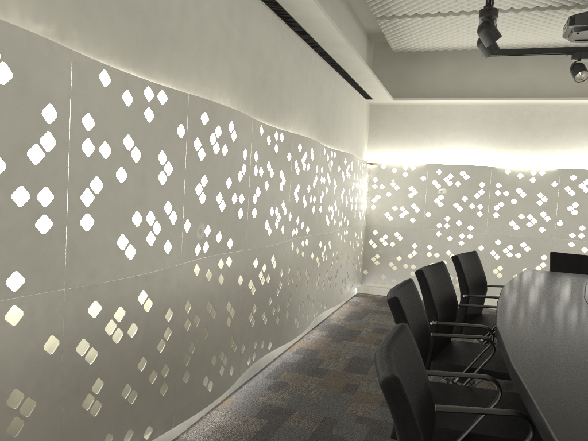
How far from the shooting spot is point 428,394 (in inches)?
47.8

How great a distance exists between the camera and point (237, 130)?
2309mm

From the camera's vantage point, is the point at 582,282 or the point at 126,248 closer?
the point at 126,248

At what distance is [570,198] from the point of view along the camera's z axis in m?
4.69

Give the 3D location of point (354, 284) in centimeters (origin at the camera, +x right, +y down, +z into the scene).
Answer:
(61, 65, 514)

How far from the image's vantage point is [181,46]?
1971 mm

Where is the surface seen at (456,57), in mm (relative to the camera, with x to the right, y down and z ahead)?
(1629, -1634, 5112)

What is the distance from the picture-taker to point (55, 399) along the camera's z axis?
1.41m

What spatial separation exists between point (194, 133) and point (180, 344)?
83 centimetres

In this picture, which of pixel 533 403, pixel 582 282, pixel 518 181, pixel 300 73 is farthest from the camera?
pixel 518 181

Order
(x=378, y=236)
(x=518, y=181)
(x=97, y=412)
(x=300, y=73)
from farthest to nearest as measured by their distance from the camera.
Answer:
(x=378, y=236) → (x=518, y=181) → (x=300, y=73) → (x=97, y=412)

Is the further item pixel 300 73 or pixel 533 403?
pixel 300 73

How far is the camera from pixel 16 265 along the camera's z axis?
49.9 inches

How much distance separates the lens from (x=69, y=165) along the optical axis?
139 cm

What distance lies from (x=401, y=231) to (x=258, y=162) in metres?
2.92

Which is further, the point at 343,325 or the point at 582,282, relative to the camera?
the point at 343,325

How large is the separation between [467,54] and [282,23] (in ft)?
9.37

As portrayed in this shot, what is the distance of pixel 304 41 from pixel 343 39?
0.25 meters

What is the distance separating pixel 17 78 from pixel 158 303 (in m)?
0.90

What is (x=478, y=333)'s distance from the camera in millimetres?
2800

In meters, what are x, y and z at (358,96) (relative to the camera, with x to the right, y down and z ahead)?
(0.62, -1.19, 4.87)

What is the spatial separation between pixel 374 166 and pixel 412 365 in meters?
4.26

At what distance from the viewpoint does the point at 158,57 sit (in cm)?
184
